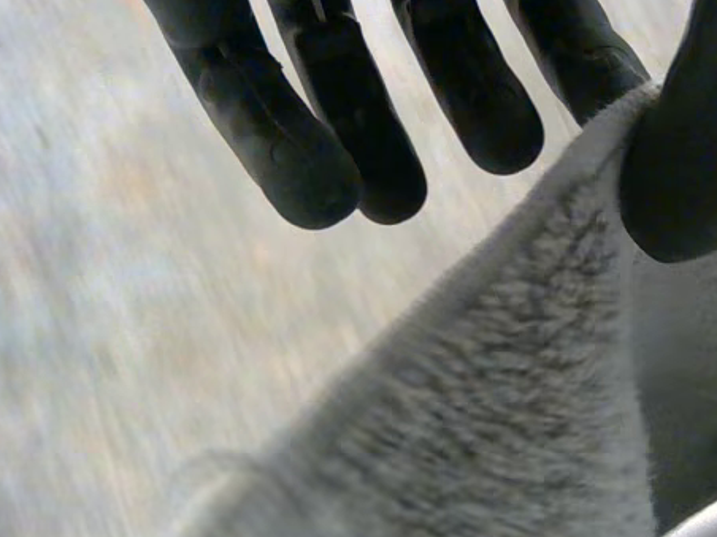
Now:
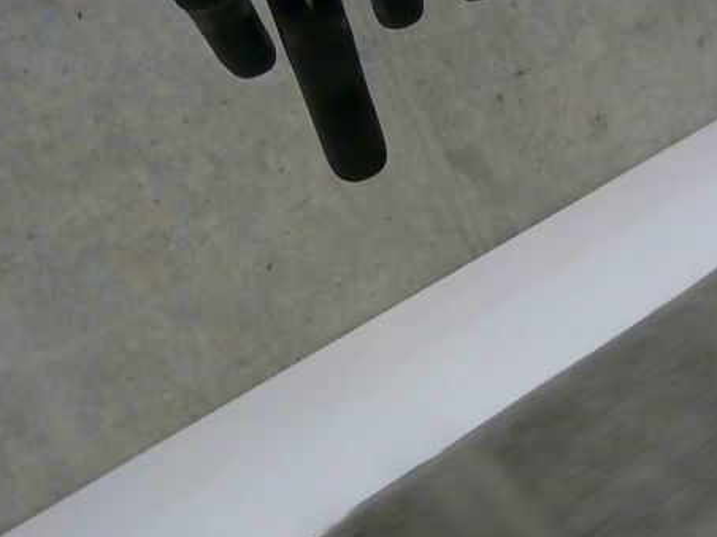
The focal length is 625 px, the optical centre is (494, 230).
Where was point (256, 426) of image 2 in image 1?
out of view
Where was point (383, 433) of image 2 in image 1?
out of view
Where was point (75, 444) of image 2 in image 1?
out of view
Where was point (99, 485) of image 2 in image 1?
out of view
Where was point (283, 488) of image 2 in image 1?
out of view
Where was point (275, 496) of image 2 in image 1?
out of view
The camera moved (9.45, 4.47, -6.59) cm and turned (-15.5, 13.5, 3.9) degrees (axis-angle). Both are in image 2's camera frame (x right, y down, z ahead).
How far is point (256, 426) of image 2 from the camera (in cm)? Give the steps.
In image 1: out of view, so can't triangulate
Depth ≈ 52.3 cm
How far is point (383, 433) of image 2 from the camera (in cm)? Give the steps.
In image 1: out of view, so can't triangulate
Depth ≈ 42.5 cm
